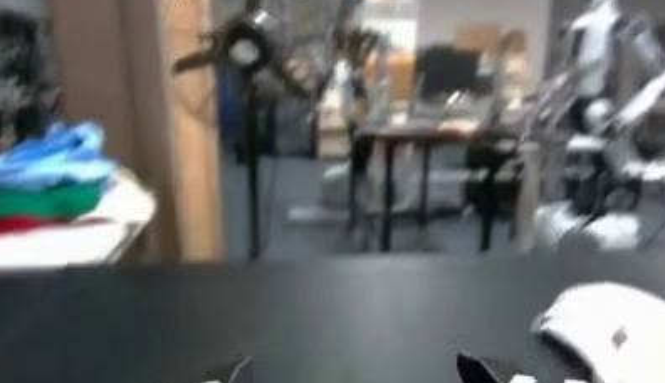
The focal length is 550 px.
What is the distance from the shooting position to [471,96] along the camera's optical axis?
4.230 m

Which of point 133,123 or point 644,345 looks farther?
point 133,123

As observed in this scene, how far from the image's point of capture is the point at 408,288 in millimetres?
626

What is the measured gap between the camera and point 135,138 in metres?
1.546

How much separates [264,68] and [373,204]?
8.874ft

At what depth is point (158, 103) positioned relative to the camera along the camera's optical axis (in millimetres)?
1112

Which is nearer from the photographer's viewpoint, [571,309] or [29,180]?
[571,309]

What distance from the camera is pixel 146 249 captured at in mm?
1254

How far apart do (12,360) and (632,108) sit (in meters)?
2.828

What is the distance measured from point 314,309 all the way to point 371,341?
8.6 centimetres

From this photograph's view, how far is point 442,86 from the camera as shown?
415.0 cm

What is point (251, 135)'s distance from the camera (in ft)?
5.122

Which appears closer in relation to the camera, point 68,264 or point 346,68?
point 68,264

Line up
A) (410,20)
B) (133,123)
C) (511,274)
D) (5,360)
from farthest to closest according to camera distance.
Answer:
(410,20) > (133,123) > (511,274) > (5,360)

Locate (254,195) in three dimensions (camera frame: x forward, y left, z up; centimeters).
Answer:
(159.3, 22.4, -1.4)

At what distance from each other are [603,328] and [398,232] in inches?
124.35

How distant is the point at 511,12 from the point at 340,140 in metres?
3.051

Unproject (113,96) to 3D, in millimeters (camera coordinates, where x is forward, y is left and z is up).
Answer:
(1550, 606, 260)

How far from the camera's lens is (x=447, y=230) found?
368.8 cm

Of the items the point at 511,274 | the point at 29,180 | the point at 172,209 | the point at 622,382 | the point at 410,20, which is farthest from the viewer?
the point at 410,20

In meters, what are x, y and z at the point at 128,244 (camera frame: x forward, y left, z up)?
(0.908, 0.337, -0.088)

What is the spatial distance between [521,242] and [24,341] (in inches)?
67.80

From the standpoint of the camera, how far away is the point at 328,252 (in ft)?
10.658
